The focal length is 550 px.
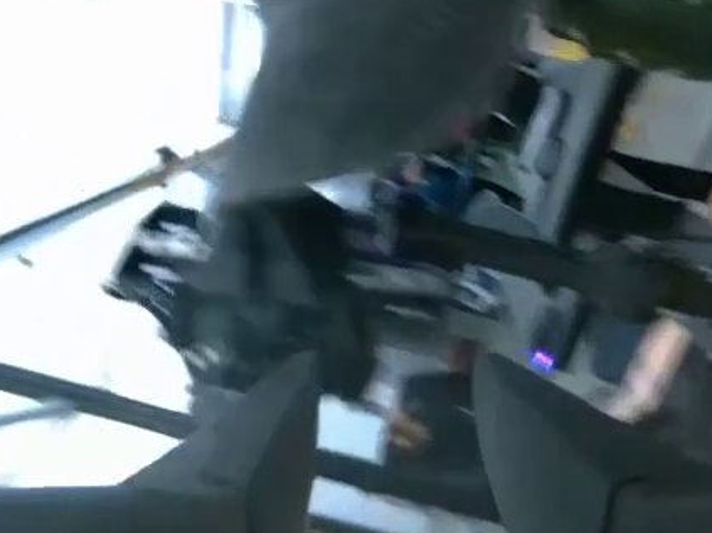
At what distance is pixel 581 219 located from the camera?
37.49 inches

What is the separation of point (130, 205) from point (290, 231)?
6.779 ft

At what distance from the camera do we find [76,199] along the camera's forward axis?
1838 millimetres

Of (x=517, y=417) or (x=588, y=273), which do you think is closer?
(x=517, y=417)

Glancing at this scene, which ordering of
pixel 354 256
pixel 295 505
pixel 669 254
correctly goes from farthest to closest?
pixel 669 254 → pixel 354 256 → pixel 295 505

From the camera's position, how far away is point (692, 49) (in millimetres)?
315

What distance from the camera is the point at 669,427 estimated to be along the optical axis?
64.7 cm

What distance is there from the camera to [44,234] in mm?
1687

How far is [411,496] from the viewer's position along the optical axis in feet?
2.416

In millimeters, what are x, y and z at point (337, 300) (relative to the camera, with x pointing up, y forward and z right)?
(-17, 273, -9)

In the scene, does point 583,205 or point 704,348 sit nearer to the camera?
point 704,348

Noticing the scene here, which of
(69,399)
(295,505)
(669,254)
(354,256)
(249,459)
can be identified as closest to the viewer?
(249,459)

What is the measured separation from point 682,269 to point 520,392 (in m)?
0.610

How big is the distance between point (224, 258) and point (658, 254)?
1.692ft

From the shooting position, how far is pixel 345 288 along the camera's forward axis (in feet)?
0.898

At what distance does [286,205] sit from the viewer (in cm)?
26.5

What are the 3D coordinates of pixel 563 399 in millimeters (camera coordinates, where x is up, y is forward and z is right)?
(-21, 84, 32)

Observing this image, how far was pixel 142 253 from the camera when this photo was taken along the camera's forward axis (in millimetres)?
299

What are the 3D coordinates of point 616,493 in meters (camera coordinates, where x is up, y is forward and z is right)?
(-0.026, 0.061, 0.029)

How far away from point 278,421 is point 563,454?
38 millimetres

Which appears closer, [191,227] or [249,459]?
[249,459]

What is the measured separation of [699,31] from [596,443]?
32.6 cm

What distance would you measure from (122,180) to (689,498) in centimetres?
225.1
